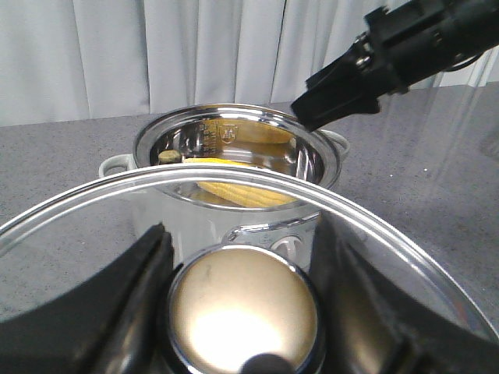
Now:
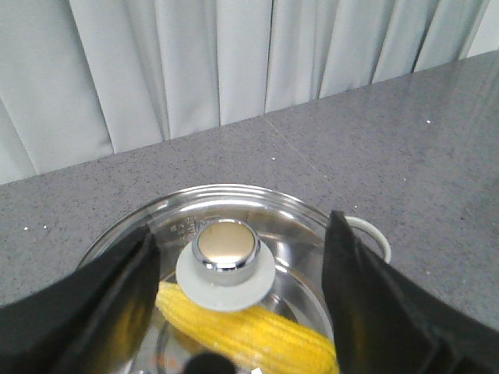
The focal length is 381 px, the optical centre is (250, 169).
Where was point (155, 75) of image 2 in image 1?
[190, 55]
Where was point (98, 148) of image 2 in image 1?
[139, 106]
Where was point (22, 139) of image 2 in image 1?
[86, 86]
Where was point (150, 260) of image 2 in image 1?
on the gripper
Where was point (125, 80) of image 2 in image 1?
[168, 53]
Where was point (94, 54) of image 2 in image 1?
[151, 28]
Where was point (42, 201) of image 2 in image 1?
[94, 134]
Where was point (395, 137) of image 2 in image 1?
[373, 127]
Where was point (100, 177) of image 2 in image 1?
[138, 126]
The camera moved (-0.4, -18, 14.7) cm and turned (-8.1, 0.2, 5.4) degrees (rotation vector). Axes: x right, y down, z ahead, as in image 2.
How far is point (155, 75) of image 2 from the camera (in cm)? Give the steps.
In image 1: (190, 55)
Lens distortion: small
Corrected for the turn = (190, 55) rotated by (8.1, -0.2, -5.4) degrees = (172, 0)
Parallax in y = 0 - 75 = -75 px
Pixels from centre = 0 - 169 = -169 px
Depth = (focal length · move down - pixels from centre · move ahead) / parallax = (381 · (-18) - (-169) · 14.7) / (-75) = (-6858 - (-2484.3)) / (-75) = -4373.7 / (-75) = 58.3 cm
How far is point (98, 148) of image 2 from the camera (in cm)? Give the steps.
In image 1: (139, 106)
Lens distortion: small
Corrected for the turn = (139, 106) rotated by (8.1, -0.2, -5.4) degrees = (126, 60)
Parallax in y = 60 - 148 = -88 px
Pixels from centre = 60 - 169 = -109 px
Depth = (focal length · move down - pixels from centre · move ahead) / parallax = (381 · (-18) - (-109) · 14.7) / (-88) = (-6858 - (-1602.3)) / (-88) = -5255.7 / (-88) = 59.7 cm
